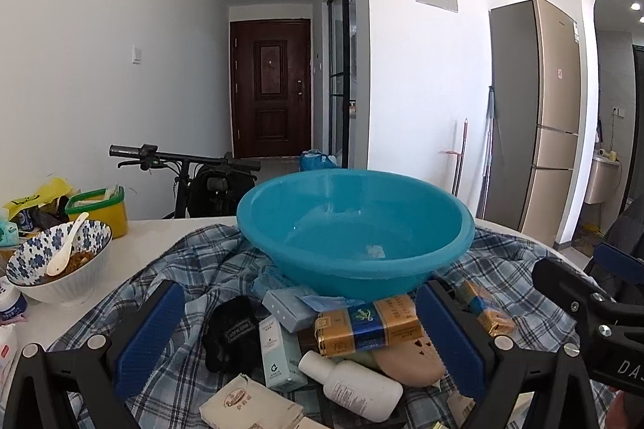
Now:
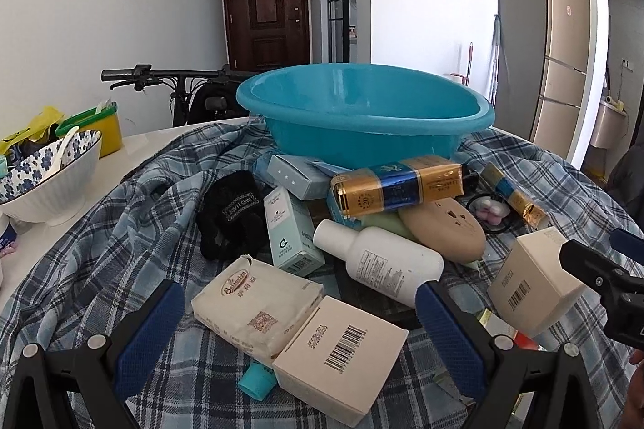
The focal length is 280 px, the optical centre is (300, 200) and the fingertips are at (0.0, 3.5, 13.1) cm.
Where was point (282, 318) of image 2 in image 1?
out of view
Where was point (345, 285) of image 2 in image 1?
[323, 400]
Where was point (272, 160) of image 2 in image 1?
[267, 293]
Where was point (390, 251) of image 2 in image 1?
[357, 383]
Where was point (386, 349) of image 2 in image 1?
out of view
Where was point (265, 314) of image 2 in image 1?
[258, 426]
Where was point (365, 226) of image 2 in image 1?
[341, 359]
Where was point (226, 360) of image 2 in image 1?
out of view
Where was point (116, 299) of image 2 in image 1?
[137, 401]
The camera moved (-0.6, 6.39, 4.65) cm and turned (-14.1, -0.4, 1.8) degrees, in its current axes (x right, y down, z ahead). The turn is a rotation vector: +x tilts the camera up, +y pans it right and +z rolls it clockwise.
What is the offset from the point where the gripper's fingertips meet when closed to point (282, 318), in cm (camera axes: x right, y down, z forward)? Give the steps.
Same point in image 1: out of view, so can't triangulate
Depth ~ 15.2 cm
Right of the camera ~ -1.1 cm
Down from the camera ~ 6.9 cm
From the fingertips = (right, down, depth) - fingertips = (-1.1, 6.9, 15.2) - (0.0, 3.5, 13.1) = (-1.1, 3.4, 2.1) cm
Between the fingers? no
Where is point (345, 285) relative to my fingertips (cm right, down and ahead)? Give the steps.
Same point in image 1: (323, 400)
Lens distortion: too large to triangulate
Depth ~ 20.2 cm
Right of the camera ~ 3.4 cm
Down from the camera ~ 6.4 cm
From the fingertips = (right, down, depth) - fingertips = (3.4, 6.4, 20.2) - (0.0, 3.5, 13.1) = (3.4, 2.9, 7.1) cm
Between the fingers? no
